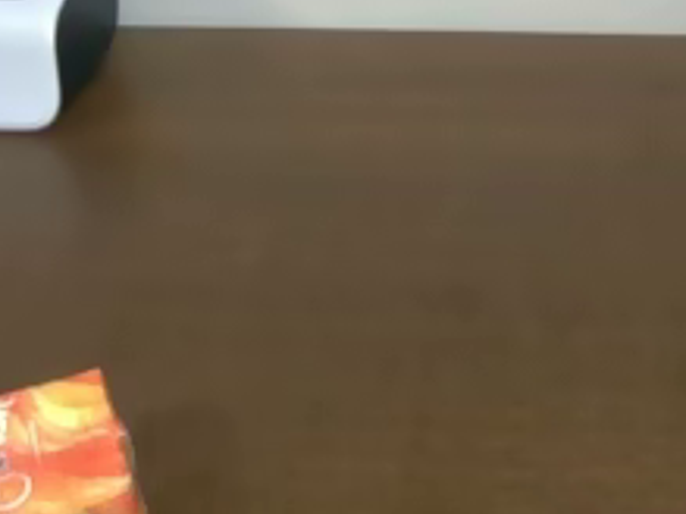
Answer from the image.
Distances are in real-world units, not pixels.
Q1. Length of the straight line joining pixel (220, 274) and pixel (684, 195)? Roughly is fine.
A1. 21 cm

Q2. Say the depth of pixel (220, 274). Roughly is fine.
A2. 42 cm

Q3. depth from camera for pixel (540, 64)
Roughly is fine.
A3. 57 cm

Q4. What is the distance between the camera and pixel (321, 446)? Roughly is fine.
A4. 34 cm

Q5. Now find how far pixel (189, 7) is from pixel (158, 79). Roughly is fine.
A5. 8 cm

